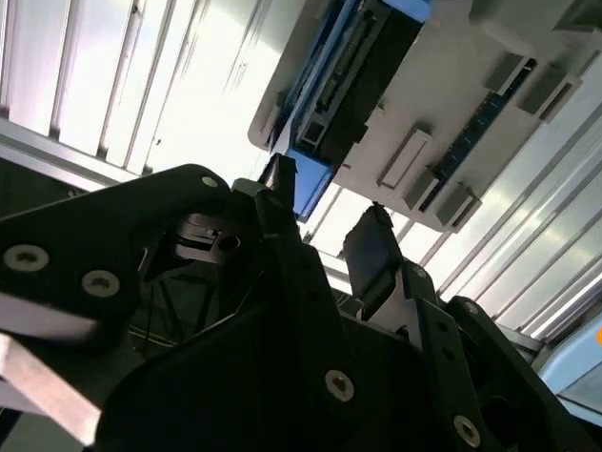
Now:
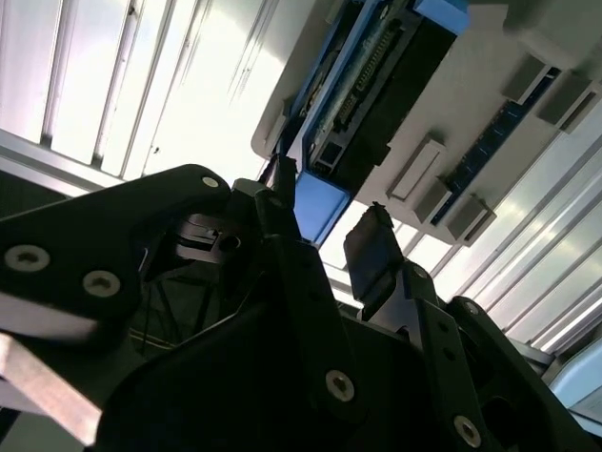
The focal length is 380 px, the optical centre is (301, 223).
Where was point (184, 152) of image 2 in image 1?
[185, 144]
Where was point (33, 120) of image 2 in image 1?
[43, 114]
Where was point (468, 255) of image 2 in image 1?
[457, 241]
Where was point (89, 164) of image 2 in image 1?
[94, 155]
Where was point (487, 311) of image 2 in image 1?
[479, 301]
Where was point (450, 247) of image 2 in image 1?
[440, 235]
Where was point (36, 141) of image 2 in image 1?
[45, 134]
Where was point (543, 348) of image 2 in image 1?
[533, 335]
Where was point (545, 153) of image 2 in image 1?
[528, 142]
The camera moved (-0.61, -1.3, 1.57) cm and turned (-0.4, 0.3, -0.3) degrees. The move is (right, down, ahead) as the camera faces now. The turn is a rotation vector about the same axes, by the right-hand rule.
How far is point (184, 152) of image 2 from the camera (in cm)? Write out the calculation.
In image 1: (185, 144)
Lens distortion: small
With the camera's turn undone = (185, 144) rotated by (0.4, -0.3, 0.3) degrees = (183, 140)
Parallax in y = 140 - 152 = -12 px
Pixels from centre = 140 - 223 = -83 px
Depth = (focal length * move down - pixels from centre * move ahead) / parallax = (380 * (-1.3) - (-83) * 1.57) / (-12) = (-494 - (-130.31)) / (-12) = -363.69 / (-12) = 30.3 cm
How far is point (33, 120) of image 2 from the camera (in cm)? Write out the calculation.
In image 1: (43, 114)
Lens distortion: small
With the camera's turn undone = (43, 114) rotated by (0.4, -0.3, 0.3) degrees = (40, 109)
Parallax in y = 109 - 120 = -11 px
Pixels from centre = 109 - 223 = -114 px
Depth = (focal length * move down - pixels from centre * move ahead) / parallax = (380 * (-1.3) - (-114) * 1.57) / (-11) = (-494 - (-178.98)) / (-11) = -315.02 / (-11) = 28.6 cm
